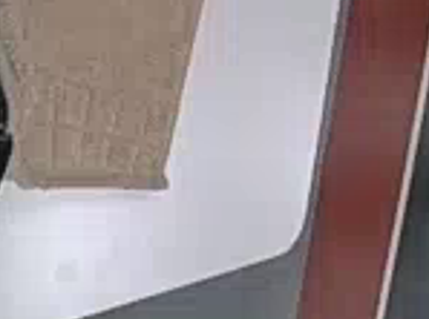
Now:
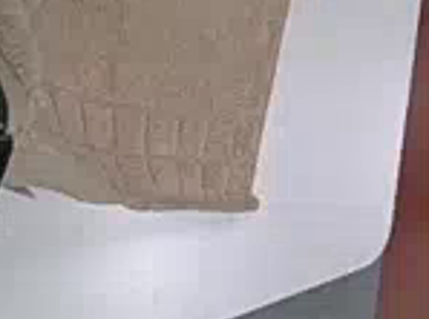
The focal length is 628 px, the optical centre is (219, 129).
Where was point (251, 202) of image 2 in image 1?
[161, 182]
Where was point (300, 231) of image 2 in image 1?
[212, 217]
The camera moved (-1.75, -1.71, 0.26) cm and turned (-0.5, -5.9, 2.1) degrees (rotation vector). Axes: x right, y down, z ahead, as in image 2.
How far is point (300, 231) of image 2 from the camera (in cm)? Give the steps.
In image 1: (212, 217)
Lens distortion: small
Corrected for the turn = (212, 217) rotated by (0.5, 5.9, -2.1) degrees = (280, 211)
Shift in x = 280 - 300 = -20 px
Pixels from centre = 280 - 219 = 61 px
Depth = (focal length * move right - pixels from centre * move ahead) / shift = (628 * (-1.75) - 61 * 0.26) / (-20) = (-1099 - 15.86) / (-20) = -1114.86 / (-20) = 55.7 cm
